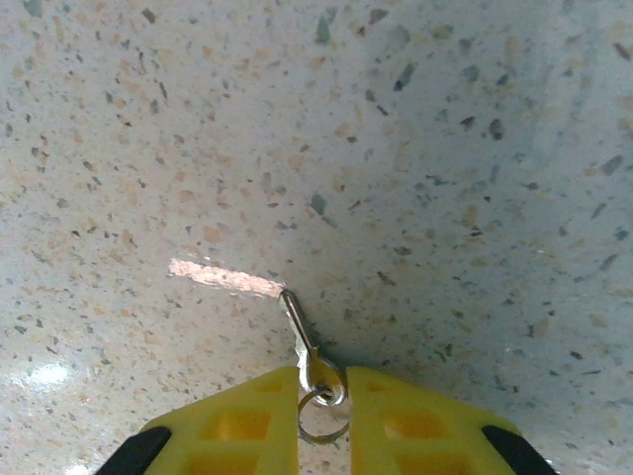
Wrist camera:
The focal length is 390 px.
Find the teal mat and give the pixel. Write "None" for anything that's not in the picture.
None
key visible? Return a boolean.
True
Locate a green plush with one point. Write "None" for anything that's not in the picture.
None
